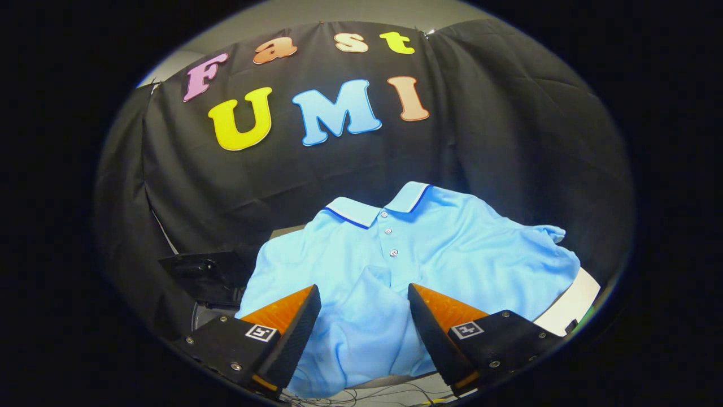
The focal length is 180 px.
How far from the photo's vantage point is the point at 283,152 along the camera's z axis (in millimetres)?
711

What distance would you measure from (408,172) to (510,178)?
51.7 centimetres

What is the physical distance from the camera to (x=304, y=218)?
2.748ft

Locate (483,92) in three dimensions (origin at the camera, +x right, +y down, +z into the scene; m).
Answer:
(0.575, -0.666, 0.579)

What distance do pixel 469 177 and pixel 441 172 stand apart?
159 mm

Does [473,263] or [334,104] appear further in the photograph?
[334,104]

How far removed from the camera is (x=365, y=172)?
32.50 inches

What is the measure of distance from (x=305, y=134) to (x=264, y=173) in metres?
0.27

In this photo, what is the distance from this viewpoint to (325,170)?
78.6cm

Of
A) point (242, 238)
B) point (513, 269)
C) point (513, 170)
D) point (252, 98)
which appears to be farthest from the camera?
point (242, 238)

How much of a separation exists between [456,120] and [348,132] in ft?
1.88

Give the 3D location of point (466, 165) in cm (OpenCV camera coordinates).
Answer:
(52.1, -27.2, 83.2)

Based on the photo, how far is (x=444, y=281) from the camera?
0.14m

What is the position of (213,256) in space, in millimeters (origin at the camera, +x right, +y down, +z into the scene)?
(-322, 111, 279)

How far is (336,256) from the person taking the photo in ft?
0.64

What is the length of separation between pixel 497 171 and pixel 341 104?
2.647ft

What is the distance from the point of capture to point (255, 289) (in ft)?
0.55

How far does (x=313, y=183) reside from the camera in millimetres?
794

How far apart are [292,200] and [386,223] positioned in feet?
2.19

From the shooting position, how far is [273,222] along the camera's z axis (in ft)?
2.60

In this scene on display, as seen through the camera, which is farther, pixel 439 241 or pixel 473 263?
pixel 439 241

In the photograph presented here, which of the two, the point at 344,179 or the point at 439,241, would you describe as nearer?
the point at 439,241

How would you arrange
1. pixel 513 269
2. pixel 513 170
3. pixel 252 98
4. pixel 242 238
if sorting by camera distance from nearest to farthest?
pixel 513 269
pixel 252 98
pixel 513 170
pixel 242 238
